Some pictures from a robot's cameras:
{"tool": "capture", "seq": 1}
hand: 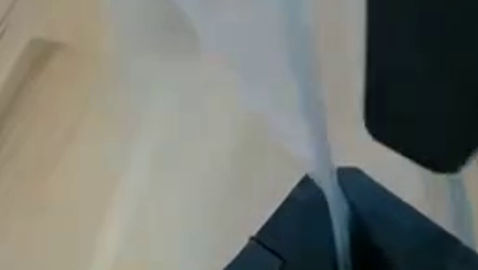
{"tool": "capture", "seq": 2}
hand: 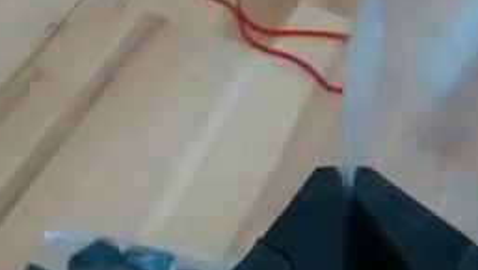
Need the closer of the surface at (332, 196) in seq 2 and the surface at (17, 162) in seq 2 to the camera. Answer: The surface at (332, 196) in seq 2 is nearer the lens.
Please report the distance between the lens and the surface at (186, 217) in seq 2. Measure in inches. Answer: The camera is 12.6 inches from the surface at (186, 217) in seq 2.
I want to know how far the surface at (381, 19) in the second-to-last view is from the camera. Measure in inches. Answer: 2.7 inches from the camera.
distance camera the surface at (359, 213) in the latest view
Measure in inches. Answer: The camera is 3.4 inches from the surface at (359, 213) in the latest view.
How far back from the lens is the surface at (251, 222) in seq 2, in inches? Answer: It's about 12.6 inches away.
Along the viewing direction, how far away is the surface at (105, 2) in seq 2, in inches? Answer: Roughly 15.9 inches from the viewpoint.
